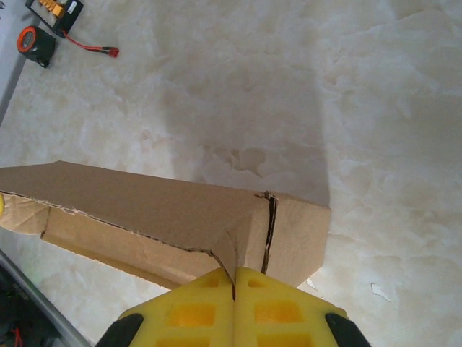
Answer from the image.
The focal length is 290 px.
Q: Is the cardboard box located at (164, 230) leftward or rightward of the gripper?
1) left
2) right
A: 1
